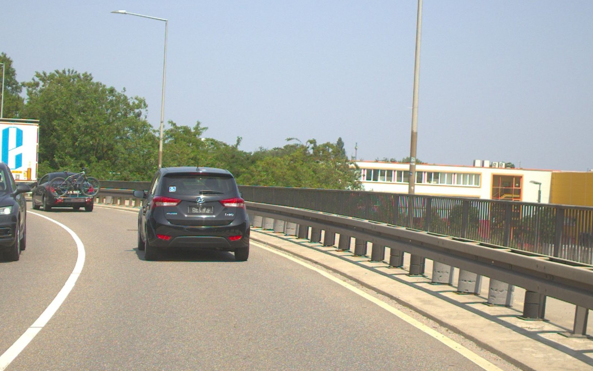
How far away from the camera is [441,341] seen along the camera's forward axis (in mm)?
11719

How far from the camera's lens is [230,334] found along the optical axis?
39.1ft

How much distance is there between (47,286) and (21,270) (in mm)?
2593

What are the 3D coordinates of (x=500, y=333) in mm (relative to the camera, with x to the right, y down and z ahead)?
(1883, 1353, 11752)

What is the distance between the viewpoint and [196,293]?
1589cm

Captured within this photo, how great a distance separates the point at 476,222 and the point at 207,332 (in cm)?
1345

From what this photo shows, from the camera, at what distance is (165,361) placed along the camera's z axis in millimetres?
10267

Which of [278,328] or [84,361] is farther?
[278,328]

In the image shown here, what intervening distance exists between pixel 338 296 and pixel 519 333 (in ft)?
14.9

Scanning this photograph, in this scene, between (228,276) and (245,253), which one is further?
(245,253)

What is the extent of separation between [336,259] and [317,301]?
6051 millimetres

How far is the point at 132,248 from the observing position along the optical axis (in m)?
24.5

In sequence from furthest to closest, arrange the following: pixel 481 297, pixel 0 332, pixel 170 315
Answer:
pixel 481 297
pixel 170 315
pixel 0 332

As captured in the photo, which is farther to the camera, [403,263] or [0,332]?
[403,263]

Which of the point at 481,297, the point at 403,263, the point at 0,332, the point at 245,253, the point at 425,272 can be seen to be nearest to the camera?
the point at 0,332

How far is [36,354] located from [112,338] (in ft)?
4.26

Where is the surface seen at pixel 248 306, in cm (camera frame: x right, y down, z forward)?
(-54, 137, 1455)

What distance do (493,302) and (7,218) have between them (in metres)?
9.74

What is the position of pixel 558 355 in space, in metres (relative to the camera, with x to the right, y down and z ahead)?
(2.10, 1.35, 10.23)

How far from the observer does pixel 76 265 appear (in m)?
20.1

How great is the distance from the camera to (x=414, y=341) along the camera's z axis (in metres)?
11.7

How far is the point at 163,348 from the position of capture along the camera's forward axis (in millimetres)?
11211

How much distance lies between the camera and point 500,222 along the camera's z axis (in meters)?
23.3
